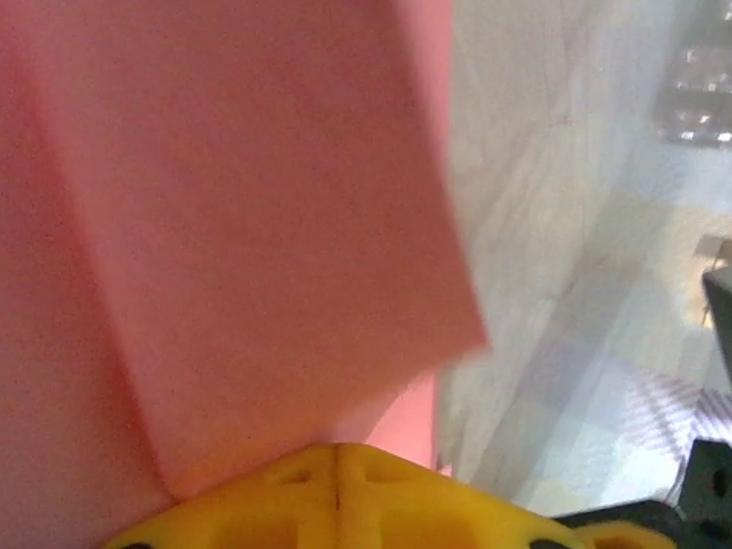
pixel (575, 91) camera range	0.14 m.
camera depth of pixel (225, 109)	0.06 m.
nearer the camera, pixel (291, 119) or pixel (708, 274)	Pixel (291, 119).
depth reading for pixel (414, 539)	0.07 m.
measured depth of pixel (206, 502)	0.07 m.
